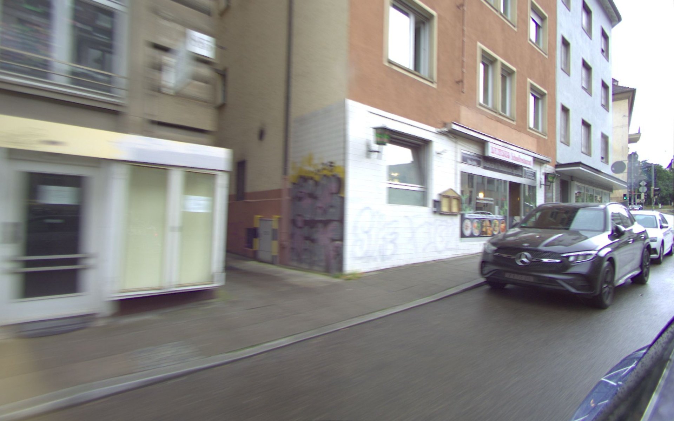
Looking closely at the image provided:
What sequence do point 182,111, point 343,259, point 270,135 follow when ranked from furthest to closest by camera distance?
point 270,135, point 343,259, point 182,111

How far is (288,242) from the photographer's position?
28.6ft

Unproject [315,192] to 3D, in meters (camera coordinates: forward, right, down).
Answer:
(7.97, -0.40, -0.30)

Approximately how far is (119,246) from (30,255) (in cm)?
89

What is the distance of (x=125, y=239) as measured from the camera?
4518 millimetres

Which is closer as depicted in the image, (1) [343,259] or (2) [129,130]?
(2) [129,130]

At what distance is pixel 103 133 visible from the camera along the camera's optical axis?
4.07 m

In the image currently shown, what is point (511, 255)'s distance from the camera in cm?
584

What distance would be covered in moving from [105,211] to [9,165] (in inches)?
42.0

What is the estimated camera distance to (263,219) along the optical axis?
9360mm

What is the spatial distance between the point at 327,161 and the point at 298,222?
5.48ft

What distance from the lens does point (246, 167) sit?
10.7m

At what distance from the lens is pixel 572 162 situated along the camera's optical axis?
48.6 ft

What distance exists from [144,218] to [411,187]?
621 centimetres

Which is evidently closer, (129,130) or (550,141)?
(129,130)

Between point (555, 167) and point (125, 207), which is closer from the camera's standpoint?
point (125, 207)

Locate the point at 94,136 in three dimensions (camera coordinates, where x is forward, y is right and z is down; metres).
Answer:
(4.00, -2.73, -0.78)

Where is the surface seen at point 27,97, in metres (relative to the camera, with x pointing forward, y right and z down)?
(3.95, -3.46, -1.19)

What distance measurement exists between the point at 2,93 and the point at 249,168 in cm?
675

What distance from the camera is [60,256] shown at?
168 inches

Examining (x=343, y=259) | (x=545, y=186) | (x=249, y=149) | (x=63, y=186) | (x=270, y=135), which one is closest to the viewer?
(x=63, y=186)

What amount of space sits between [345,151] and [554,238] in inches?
158

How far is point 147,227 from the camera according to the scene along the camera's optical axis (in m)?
4.69
